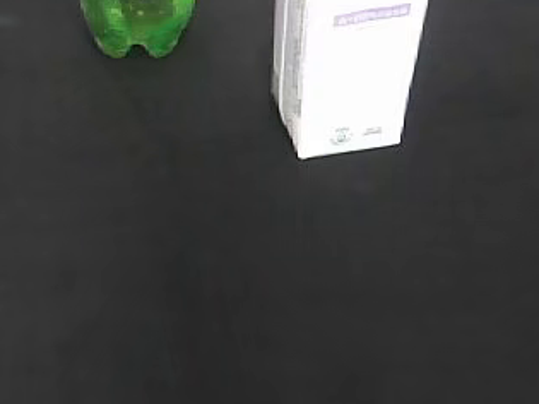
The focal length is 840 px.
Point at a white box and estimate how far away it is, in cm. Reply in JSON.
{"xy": [351, 4], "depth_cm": 32.7}
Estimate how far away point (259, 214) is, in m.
0.364
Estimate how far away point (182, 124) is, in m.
0.399
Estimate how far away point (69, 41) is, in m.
0.440
